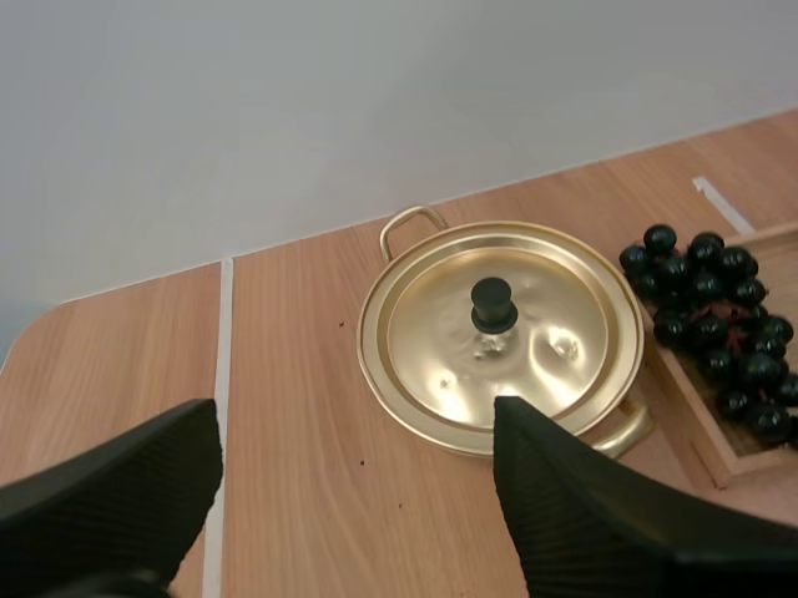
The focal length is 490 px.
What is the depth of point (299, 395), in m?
0.37
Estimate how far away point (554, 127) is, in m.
0.44
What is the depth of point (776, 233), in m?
0.36
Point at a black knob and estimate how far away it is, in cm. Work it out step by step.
Position in the image: (494, 314)
Edges: (494, 278), (494, 333)
Size in pixels = 333 - 278 = 55 px
Real size ≈ 3.3 cm
Distance from the camera = focal length · real size / size in pixels = 490 · 3.3 / 55 = 29.4 cm
